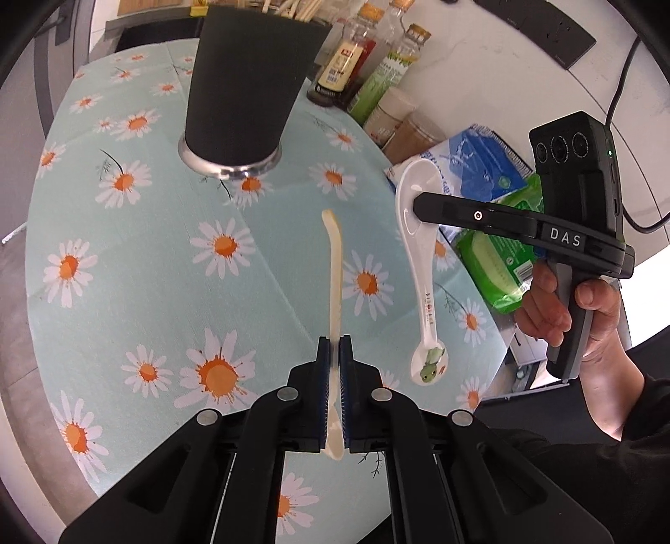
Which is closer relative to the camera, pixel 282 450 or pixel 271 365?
pixel 282 450

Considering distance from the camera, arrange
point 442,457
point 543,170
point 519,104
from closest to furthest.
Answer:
1. point 442,457
2. point 543,170
3. point 519,104

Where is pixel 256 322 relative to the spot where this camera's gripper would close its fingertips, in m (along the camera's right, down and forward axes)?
(-0.060, -0.003, 0.056)

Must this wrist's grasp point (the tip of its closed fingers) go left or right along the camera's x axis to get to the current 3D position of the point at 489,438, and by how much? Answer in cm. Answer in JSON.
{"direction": "right", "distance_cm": 4.4}

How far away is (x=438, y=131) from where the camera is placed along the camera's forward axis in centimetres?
30.8

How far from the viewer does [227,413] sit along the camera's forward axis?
0.490ft

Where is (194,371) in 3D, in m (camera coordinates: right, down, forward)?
(-0.098, 0.063, 0.152)

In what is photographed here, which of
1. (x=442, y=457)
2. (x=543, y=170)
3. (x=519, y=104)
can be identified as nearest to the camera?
(x=442, y=457)

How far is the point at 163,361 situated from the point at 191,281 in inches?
2.54

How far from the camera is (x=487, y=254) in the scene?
1.016 ft

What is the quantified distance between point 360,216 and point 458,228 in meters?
0.150

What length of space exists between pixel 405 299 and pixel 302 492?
0.205 meters

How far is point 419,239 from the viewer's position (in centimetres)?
15.6

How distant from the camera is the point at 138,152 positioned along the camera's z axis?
0.190 meters

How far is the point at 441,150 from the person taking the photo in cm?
28.8

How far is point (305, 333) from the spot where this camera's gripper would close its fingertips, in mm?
74

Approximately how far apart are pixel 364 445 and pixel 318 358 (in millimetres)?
43

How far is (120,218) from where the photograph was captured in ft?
0.532

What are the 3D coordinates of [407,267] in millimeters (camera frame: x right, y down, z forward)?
(78, -14, 280)

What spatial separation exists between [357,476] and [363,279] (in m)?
0.179

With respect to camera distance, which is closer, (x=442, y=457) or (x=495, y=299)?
(x=442, y=457)

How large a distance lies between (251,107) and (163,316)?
7.02 inches

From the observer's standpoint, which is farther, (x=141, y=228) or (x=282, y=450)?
(x=141, y=228)

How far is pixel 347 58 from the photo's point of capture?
283 millimetres

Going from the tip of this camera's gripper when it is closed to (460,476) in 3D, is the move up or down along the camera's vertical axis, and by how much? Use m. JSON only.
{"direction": "down", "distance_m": 0.017}

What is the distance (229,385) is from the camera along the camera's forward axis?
0.521 feet

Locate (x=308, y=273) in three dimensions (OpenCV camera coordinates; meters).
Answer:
(-0.024, -0.006, 0.224)
